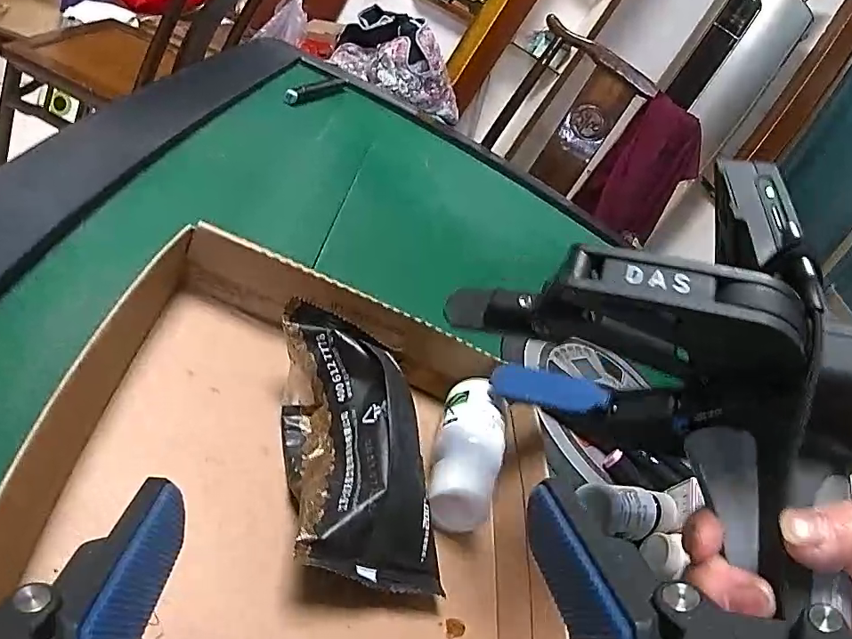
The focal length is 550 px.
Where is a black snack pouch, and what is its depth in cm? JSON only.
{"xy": [360, 452], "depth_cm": 20.1}
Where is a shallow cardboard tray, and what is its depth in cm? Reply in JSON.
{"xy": [146, 381], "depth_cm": 21.6}
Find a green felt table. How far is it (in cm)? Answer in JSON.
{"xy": [271, 158], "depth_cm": 40.9}
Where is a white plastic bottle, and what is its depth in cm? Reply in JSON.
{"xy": [471, 452], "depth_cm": 23.2}
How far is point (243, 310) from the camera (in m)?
0.269
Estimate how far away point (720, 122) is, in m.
1.559
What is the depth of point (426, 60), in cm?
167.2
